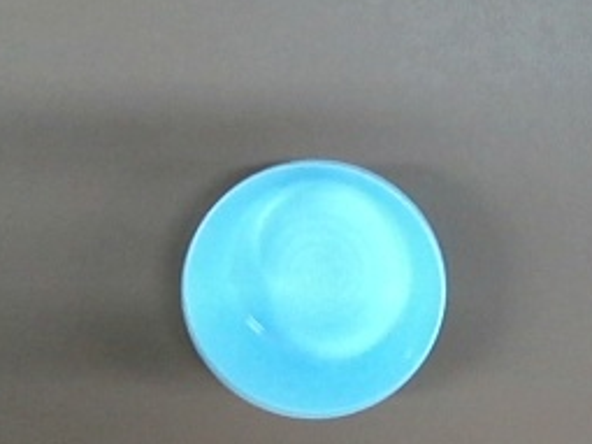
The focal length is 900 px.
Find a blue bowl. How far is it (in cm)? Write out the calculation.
Pixel: (314, 277)
Endpoints: (182, 289), (444, 289)
Apparent size = 444 - 182 = 262 px
Physical size ≈ 12.2 cm
Distance from the camera = focal length * physical size / apparent size = 900 * 12.2 / 262 = 41.9 cm
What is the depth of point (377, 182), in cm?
41.0
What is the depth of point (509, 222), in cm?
45.1
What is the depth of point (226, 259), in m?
0.439
